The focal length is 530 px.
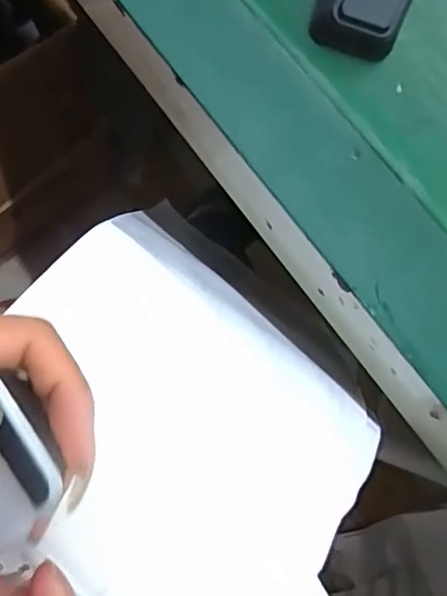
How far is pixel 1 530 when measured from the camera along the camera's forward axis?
5.80 inches

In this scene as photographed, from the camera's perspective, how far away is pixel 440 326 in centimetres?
25.4

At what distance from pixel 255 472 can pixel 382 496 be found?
2.407 feet

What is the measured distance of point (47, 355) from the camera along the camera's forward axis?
0.159 m

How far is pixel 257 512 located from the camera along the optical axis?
0.271 metres

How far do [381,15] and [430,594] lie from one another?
0.994 metres

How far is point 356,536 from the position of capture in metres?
0.949

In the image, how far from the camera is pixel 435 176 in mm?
267

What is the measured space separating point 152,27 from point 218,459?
0.766ft

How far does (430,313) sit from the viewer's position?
25.4cm

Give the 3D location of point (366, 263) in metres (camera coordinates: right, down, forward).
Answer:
(0.060, -0.019, 0.253)

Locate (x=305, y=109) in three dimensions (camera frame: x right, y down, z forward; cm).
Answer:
(3.7, -9.1, 25.1)

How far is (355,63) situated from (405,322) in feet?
0.428

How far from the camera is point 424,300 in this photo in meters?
0.254

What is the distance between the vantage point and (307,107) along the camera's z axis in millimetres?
251

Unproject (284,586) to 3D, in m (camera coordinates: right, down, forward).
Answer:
(0.021, 0.120, 0.261)
